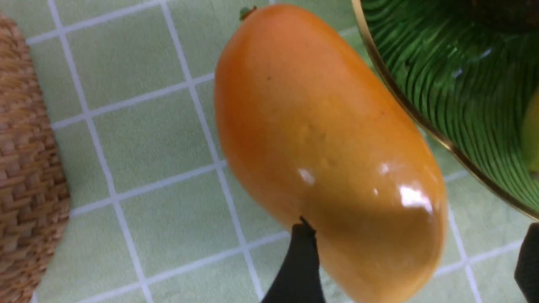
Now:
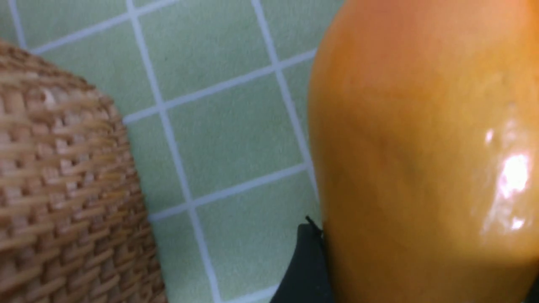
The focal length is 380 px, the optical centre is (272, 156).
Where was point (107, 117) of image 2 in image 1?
[11, 34]
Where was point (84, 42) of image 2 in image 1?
out of view
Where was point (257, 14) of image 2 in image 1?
out of view
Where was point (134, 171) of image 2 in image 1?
[37, 82]
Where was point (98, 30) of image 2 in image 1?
out of view
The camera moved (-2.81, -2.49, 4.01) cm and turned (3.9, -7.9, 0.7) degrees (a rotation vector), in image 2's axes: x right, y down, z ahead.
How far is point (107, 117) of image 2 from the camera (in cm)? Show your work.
Same point in image 1: (11, 34)
Lens distortion: small
Corrected for the turn = (11, 34) rotated by (-3.9, 7.9, -0.7) degrees = (84, 73)
Shift in y = 73 - 117 = -44 px
Pixels from centre = 73 - 156 = -83 px
Depth = (focal length · move down - pixels from centre · move ahead) / shift = (380 · (-2.49) - (-83) · 4.01) / (-44) = (-946.2 - (-332.83)) / (-44) = -613.37 / (-44) = 13.9 cm
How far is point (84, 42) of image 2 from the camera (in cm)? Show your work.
Same point in image 1: out of view, so can't triangulate
Depth by eye ≈ 15.4 cm
